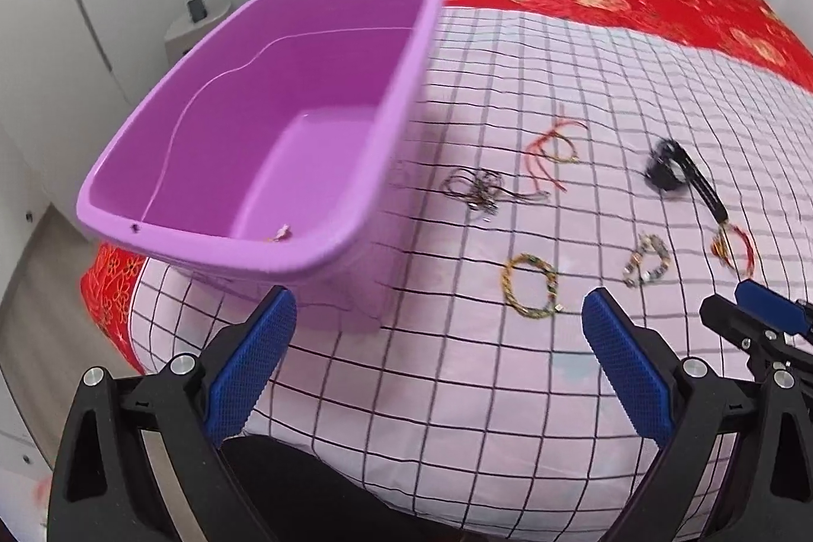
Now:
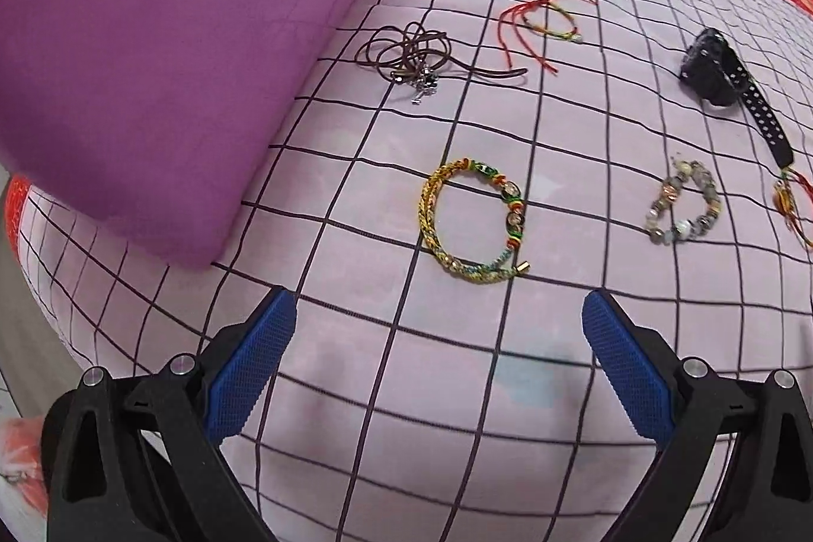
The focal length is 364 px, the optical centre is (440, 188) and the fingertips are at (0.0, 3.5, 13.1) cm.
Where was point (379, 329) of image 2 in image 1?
[491, 348]
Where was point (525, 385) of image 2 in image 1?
[568, 366]
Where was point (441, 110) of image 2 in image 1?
[503, 224]
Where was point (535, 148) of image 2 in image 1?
[558, 242]
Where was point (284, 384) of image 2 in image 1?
[443, 385]
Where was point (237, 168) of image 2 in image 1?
[383, 263]
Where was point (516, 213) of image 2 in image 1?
[552, 280]
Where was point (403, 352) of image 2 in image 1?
[505, 357]
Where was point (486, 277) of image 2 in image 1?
[541, 315]
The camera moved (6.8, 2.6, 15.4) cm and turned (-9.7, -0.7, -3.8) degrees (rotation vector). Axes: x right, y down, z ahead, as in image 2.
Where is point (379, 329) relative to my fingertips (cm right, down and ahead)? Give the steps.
Same point in image 1: (491, 348)
Lens distortion: too large to triangulate
Depth by eye: about 15.3 cm
Right of the camera: about -2.7 cm
Down from the camera: about 6.3 cm
Offset = (right, down, depth) - fingertips = (-2.7, 6.3, 15.3) - (0.0, 3.5, 13.1) = (-2.7, 2.8, 2.2) cm
Between the fingers? no
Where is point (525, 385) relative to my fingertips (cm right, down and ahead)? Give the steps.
Same point in image 1: (568, 366)
Lens distortion: too large to triangulate
Depth by eye: about 14.3 cm
Right of the camera: about 3.8 cm
Down from the camera: about 8.8 cm
Offset = (right, down, depth) - fingertips = (3.8, 8.8, 14.3) - (0.0, 3.5, 13.1) = (3.8, 5.3, 1.2) cm
Between the fingers? no
